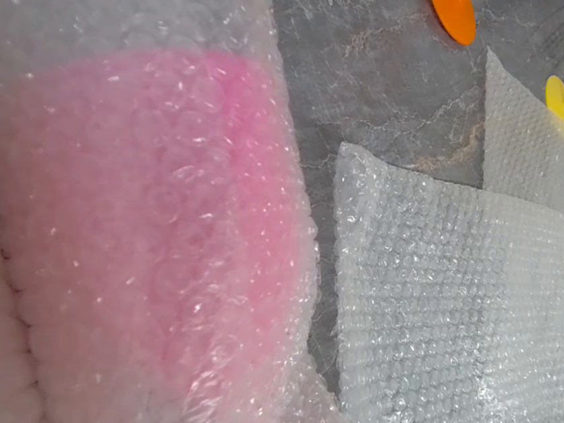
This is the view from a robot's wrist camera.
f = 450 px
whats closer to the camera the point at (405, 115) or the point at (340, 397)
The point at (340, 397)
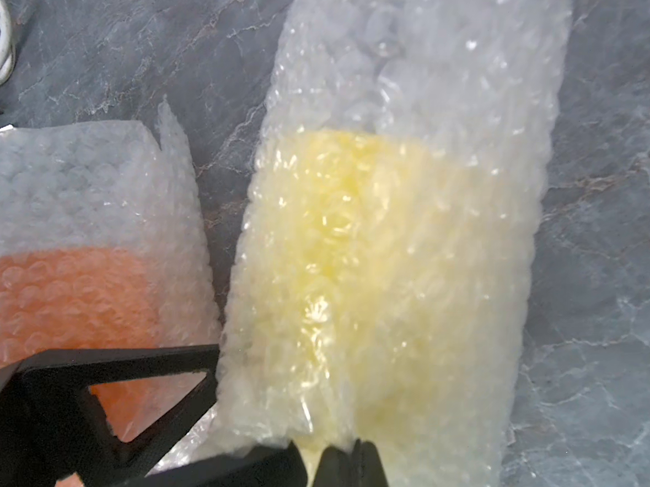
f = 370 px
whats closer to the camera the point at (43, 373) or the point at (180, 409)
The point at (43, 373)
